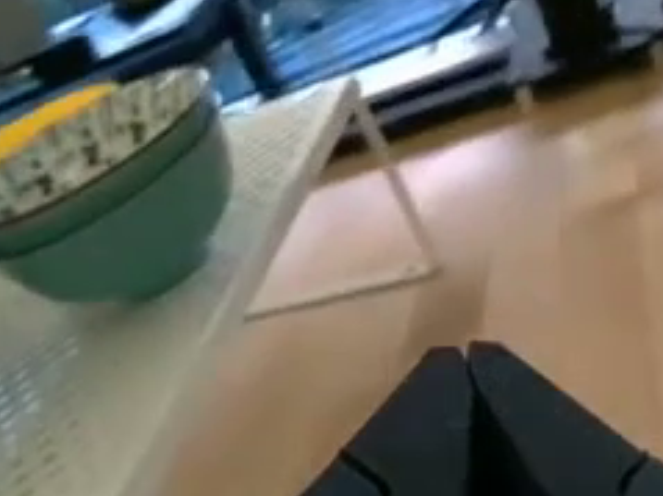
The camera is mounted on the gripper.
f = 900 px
lens-to-point (x=370, y=95) distance (centimetres)	84.7
lens-to-point (x=181, y=245) distance (centimetres)	37.1
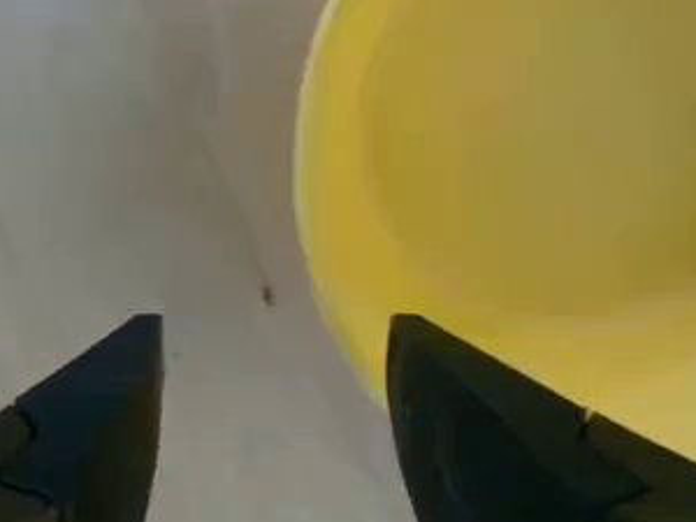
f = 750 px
lens-to-point (x=172, y=8) distance (centimetres)	13.9
lens-to-point (x=660, y=147) distance (centimetres)	14.9
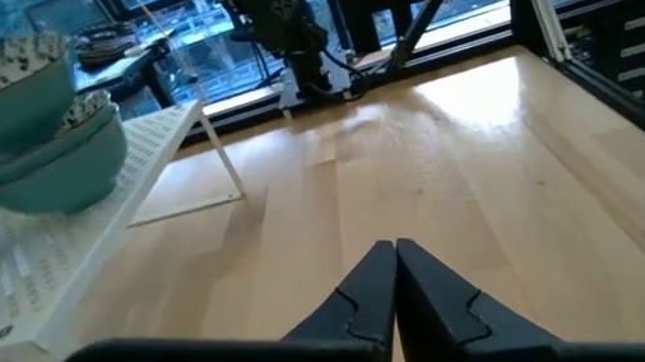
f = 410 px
lens-to-point (x=134, y=270) distance (centimetres)	50.6
lens-to-point (x=89, y=114) distance (centimetres)	32.3
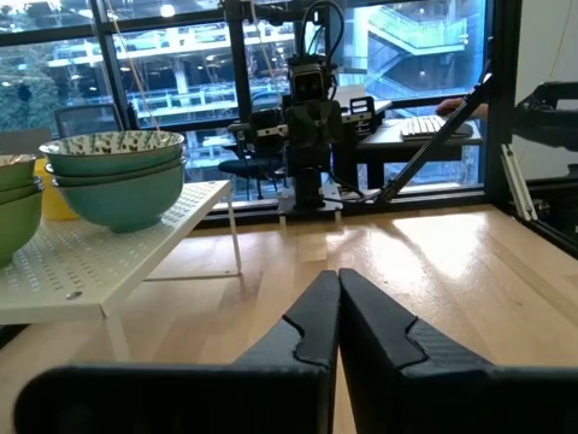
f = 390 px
lens-to-point (x=48, y=42) distance (centimetres)	308.2
lens-to-point (x=311, y=135) distance (centimetres)	58.8
